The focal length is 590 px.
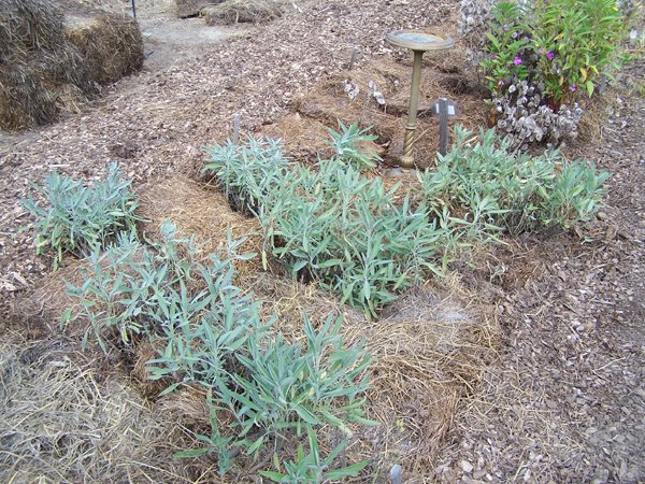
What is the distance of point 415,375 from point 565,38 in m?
2.14

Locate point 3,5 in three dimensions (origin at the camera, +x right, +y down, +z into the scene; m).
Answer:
(-2.10, -1.55, 3.86)

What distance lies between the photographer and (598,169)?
3297 millimetres

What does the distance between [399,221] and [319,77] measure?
1762 mm

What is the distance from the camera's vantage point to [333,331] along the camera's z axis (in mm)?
1787

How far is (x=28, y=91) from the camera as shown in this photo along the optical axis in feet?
12.6

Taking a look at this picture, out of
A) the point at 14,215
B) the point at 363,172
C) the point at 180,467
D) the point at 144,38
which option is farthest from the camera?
the point at 144,38

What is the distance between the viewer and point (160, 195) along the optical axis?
275 centimetres

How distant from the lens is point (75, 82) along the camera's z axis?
4215 millimetres

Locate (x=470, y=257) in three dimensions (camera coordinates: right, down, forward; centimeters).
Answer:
(64, 7, 255)

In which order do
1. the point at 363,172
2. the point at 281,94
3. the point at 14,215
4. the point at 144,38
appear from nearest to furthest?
the point at 14,215, the point at 363,172, the point at 281,94, the point at 144,38

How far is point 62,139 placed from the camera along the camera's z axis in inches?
129

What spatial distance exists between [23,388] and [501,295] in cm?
187

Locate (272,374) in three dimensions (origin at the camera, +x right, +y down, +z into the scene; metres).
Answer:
(-0.14, 0.38, 1.66)

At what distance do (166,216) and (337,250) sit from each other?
789mm

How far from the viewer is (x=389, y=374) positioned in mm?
2043

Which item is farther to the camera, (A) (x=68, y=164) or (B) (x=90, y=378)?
(A) (x=68, y=164)

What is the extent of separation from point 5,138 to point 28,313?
1.92m

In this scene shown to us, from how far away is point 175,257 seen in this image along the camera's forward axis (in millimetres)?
2205

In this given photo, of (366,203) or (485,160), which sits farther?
(485,160)

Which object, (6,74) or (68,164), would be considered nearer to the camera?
(68,164)

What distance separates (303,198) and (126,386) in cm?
106

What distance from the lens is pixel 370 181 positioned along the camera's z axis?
8.29 ft
